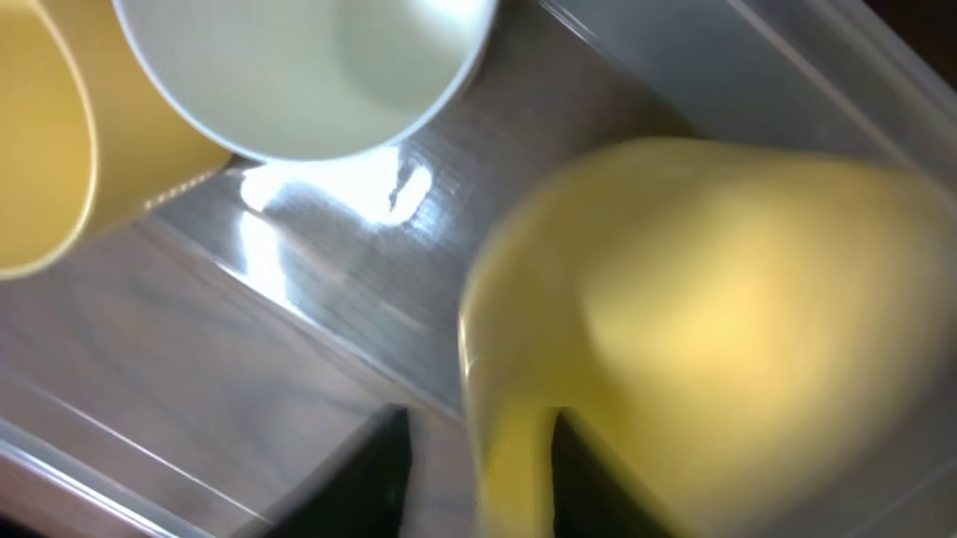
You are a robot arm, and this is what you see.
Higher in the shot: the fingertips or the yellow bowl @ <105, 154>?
the yellow bowl @ <105, 154>

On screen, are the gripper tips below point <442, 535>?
no

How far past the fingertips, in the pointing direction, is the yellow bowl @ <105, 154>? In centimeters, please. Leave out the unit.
3.1

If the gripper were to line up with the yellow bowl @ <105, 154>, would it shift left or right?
left

